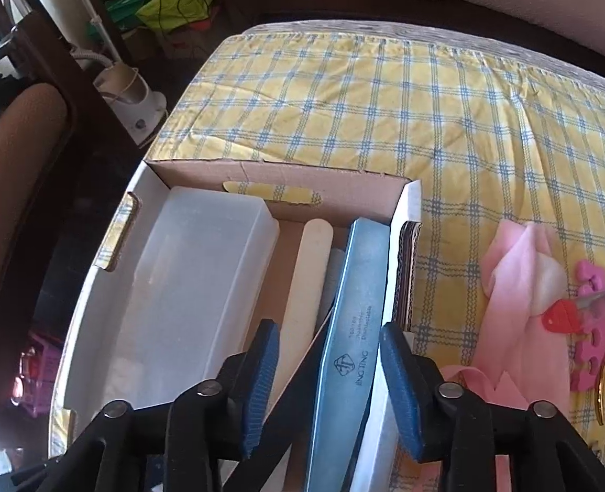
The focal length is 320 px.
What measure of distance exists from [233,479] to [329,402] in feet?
0.231

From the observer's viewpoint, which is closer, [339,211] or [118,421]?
[118,421]

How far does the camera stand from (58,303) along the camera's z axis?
2.231 feet

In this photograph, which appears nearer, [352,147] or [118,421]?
[118,421]

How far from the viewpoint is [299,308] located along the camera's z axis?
0.183 metres

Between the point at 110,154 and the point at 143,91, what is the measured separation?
300 mm

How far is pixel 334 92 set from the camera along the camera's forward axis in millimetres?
275

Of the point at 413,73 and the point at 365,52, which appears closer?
the point at 413,73

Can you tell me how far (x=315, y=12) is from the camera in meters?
0.740

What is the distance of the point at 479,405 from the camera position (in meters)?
0.064

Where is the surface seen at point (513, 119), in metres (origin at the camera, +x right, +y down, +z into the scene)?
(0.190, -0.116, 0.232)

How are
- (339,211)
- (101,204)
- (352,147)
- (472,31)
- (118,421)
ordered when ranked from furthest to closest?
(101,204), (472,31), (352,147), (339,211), (118,421)

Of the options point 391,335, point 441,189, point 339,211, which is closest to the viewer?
point 391,335

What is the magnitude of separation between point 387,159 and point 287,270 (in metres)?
0.112

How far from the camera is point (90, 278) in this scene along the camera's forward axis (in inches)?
6.41

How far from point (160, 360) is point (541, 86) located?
1.358 feet

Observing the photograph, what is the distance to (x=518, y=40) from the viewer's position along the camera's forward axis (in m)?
0.577

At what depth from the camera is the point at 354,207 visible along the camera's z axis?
0.612 ft

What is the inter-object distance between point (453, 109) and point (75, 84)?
0.749m

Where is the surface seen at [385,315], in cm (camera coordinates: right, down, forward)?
(4.3, 3.6, 16.0)

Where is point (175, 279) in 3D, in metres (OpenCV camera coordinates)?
(-0.072, 0.018, 0.171)

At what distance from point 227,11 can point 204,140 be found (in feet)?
3.081

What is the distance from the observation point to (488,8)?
0.539 m
